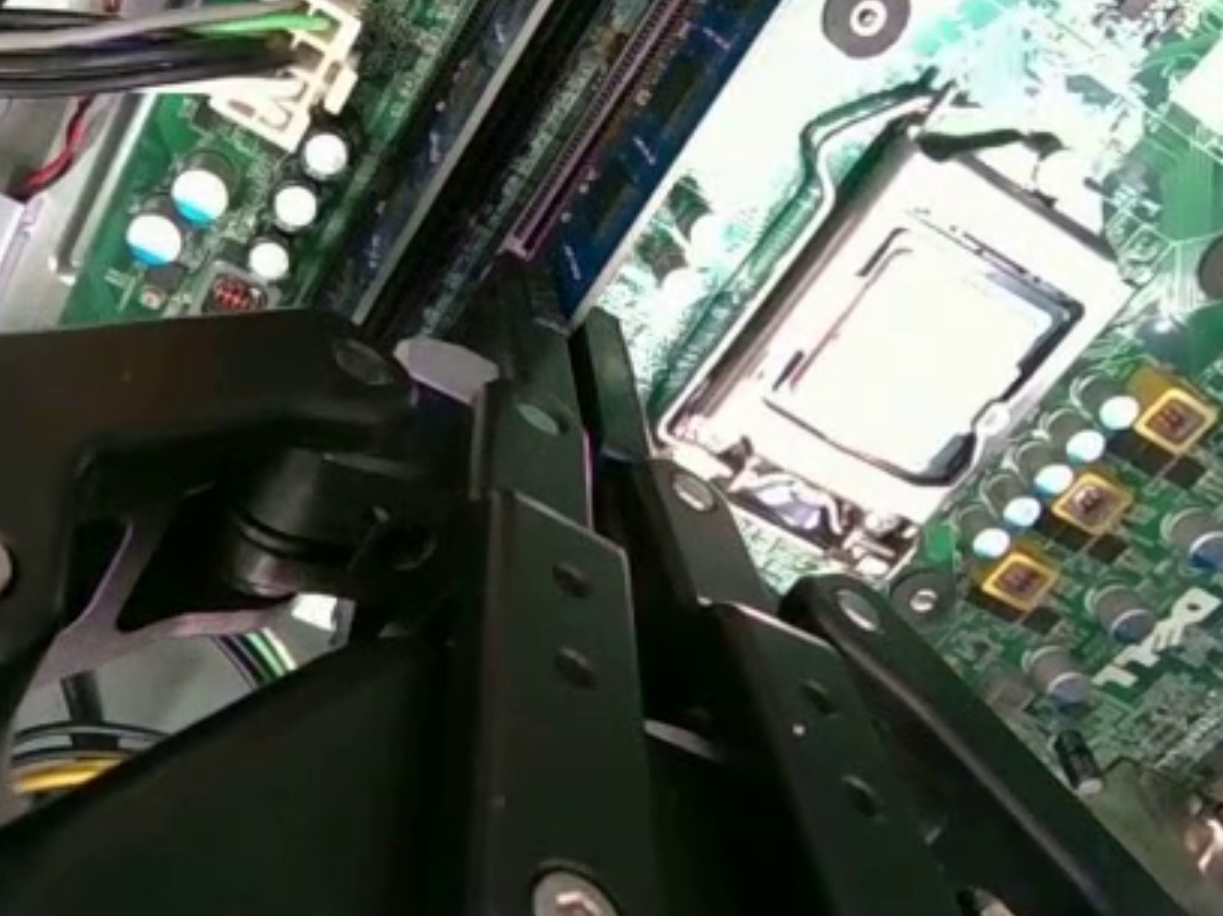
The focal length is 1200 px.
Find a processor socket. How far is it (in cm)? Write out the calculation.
Position in the image: (948, 295)
Endpoints: (766, 518), (1029, 190)
Apparent span = sqrt((1029 - 766)**2 + (518 - 190)**2) = 420 px
Real span ~ 6.5 cm
Depth = focal length * real span / apparent span = 1200 * 6.5 / 420 = 18.6 cm
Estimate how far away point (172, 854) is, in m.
0.066
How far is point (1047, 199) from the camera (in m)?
0.174
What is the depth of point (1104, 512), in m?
0.196
